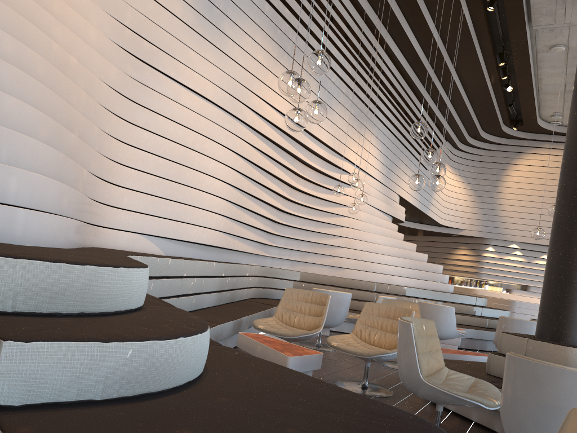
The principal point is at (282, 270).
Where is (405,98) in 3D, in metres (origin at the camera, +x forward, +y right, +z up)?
(10.68, 2.65, 3.69)

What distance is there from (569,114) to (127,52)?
359 cm

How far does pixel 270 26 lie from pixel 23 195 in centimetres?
440

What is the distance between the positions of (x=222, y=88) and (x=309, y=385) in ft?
13.4

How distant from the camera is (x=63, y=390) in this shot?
1.27m

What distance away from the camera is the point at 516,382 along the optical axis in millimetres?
2151

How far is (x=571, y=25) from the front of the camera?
353 inches

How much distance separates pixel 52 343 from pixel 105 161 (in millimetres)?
2902

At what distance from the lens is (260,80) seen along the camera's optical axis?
5775mm

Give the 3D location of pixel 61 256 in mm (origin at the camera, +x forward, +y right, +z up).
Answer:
(1712, -762, 48)

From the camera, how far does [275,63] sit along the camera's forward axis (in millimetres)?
5978

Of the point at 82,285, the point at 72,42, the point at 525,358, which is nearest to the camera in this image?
the point at 82,285

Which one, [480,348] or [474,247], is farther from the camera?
[474,247]

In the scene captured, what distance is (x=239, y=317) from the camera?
5266 millimetres

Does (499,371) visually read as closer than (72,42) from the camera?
No

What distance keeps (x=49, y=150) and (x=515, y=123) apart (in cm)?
1431

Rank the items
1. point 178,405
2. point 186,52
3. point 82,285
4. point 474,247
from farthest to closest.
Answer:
point 474,247, point 186,52, point 82,285, point 178,405

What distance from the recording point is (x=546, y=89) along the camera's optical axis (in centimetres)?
1213

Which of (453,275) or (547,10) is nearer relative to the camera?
(547,10)

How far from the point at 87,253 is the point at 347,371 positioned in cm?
341

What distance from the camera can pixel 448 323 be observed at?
6.76 metres

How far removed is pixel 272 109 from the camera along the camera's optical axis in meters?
6.10

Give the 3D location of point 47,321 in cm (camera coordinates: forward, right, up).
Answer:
(145, -69, -15)
